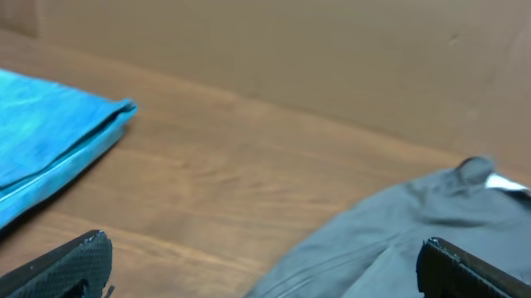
What's the forward offset of the grey garment located at [417, 224] from the fingertips along the tool axis? Measure in centimeters. Digits only.

21.5

What left-right shift would put the TCP in line with the grey garment located at [417, 224]? Measure in centimeters. Digits only. Positive means right.

16.9

